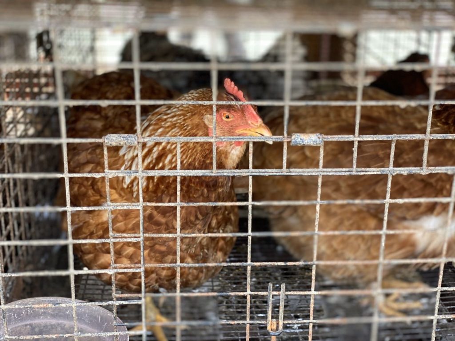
- breadth of the metal clip on wire at (281,313) (cm): 1.3
- the metal clip on wire at (281,313) z distance from camera (cm): 59.3
